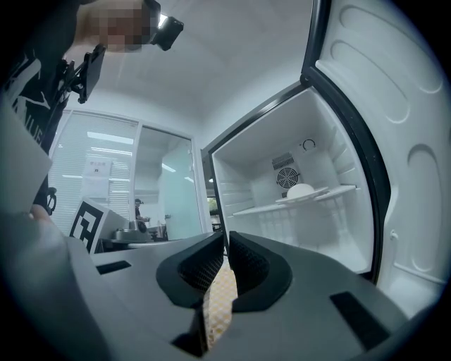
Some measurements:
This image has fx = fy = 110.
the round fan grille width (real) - 8.0 cm
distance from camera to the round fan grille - 38.5 cm
